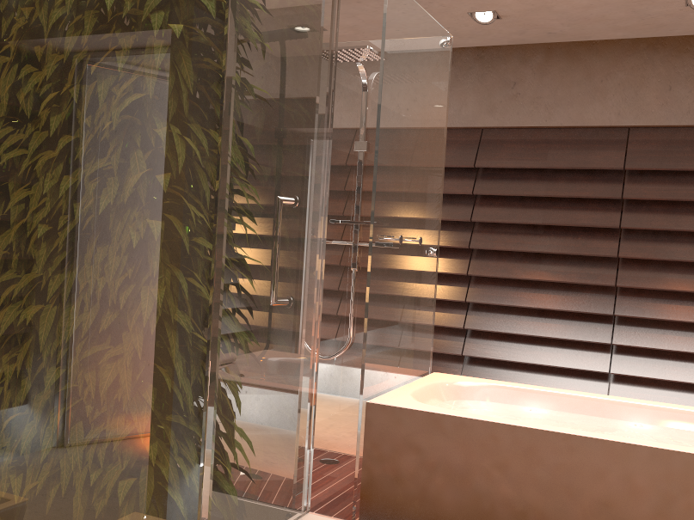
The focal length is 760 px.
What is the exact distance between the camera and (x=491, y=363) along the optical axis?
5.37m

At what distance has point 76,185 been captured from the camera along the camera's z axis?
1.27 m

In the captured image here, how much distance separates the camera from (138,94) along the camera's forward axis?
47.9 inches

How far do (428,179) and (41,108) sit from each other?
8.27 ft

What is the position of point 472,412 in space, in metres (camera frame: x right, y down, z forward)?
(0.56, 0.68, 3.39)

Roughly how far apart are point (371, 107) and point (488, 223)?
5.65 ft

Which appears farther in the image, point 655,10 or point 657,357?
point 657,357

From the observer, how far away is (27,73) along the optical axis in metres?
1.32

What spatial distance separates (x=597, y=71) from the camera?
16.7 ft

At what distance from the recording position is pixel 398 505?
301cm

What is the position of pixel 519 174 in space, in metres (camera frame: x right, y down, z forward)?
(1.19, -0.59, 5.30)

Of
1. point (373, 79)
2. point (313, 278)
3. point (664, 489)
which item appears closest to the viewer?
point (313, 278)

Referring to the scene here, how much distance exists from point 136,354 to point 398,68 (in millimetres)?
2261

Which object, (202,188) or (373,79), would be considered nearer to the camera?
(202,188)

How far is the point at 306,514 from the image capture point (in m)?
1.48

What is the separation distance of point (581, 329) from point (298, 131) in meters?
4.14

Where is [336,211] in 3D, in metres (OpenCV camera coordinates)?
(-0.06, -0.26, 4.10)

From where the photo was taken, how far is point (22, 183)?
1.32 metres

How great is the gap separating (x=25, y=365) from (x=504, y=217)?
4305 mm

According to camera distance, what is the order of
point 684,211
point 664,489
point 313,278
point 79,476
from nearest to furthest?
point 79,476, point 313,278, point 664,489, point 684,211

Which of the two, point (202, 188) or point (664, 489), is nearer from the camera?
point (202, 188)

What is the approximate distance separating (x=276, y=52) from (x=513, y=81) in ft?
14.3

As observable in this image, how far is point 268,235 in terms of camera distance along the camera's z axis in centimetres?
127
